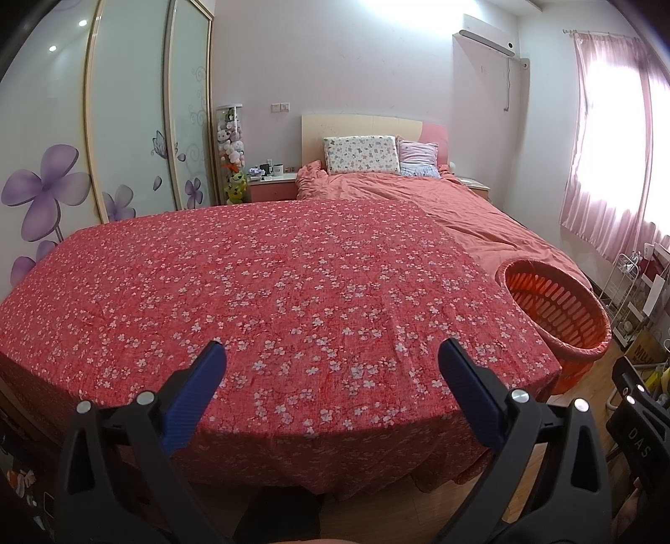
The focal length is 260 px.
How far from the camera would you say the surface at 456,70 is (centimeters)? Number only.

184.4

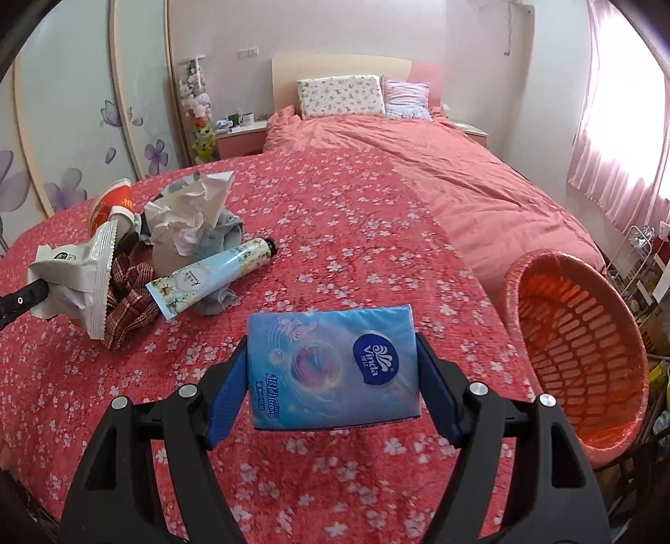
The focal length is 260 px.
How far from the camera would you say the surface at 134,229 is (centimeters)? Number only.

21.6

